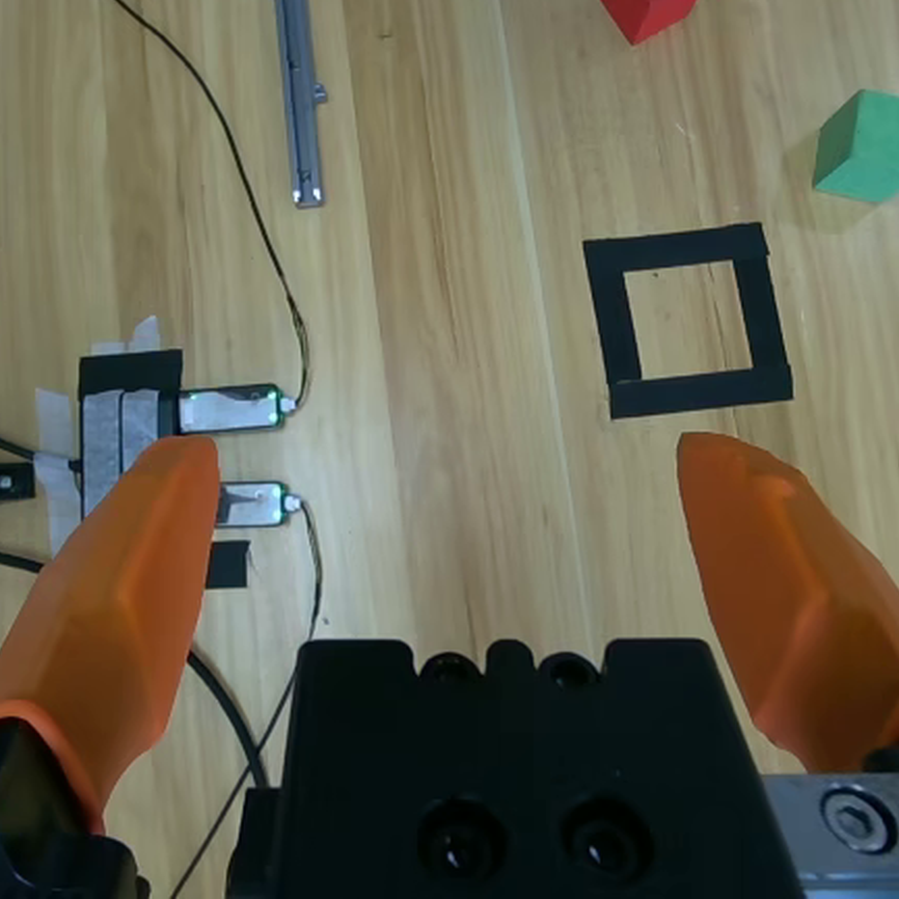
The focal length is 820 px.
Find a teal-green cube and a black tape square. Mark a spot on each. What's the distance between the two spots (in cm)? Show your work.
Teal-green cube: pixel (873, 146), depth: about 42.2 cm
Black tape square: pixel (684, 316), depth: about 45.1 cm
Offset in the image plane: about 12.5 cm
Depth offset = 45.1 - 42.2 = 2.9 cm
Straight-line distance = sqrt(offset in the image plane^2 + depth offset^2) = sqrt(12.5^2 + 2.9^2) = 12.8 cm
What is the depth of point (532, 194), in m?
0.459
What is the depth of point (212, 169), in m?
0.459
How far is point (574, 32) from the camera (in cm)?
47.3
